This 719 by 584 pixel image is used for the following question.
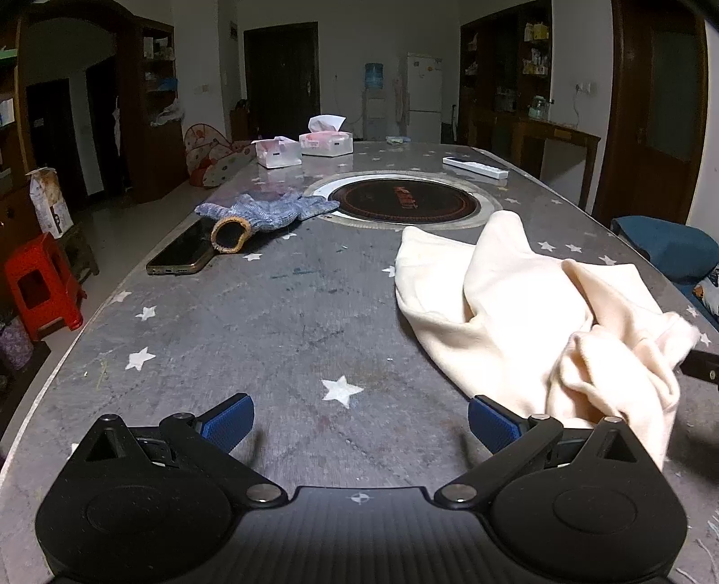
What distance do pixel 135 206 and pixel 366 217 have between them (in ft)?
12.36

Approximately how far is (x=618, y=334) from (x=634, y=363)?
5.7 centimetres

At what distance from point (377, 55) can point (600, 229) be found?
4.72 m

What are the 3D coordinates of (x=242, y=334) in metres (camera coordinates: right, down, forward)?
(-0.091, 0.014, 0.243)

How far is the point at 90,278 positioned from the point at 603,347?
2.57m

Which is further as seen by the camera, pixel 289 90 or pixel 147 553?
pixel 289 90

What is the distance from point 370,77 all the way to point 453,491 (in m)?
5.04

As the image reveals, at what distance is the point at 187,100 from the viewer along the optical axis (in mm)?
3036

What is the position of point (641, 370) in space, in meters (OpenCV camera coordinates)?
(0.156, 0.030, 0.136)

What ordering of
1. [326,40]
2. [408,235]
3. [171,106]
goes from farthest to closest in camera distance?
1. [326,40]
2. [171,106]
3. [408,235]

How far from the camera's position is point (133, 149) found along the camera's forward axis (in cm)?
267.8

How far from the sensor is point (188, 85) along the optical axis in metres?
2.93

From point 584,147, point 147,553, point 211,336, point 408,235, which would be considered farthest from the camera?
point 584,147

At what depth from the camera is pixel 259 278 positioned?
0.31 meters

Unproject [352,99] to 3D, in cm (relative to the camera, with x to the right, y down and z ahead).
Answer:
(-12.5, -307.5, 401.9)

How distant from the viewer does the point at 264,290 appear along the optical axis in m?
0.29

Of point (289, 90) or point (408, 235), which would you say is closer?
point (408, 235)

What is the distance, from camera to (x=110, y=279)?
1706 millimetres

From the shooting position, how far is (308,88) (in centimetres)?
387.3

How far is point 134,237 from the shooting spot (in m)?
2.22

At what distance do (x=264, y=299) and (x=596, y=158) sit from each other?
2708 mm

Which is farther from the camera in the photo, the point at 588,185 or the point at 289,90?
the point at 289,90

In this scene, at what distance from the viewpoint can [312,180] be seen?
1.955 ft
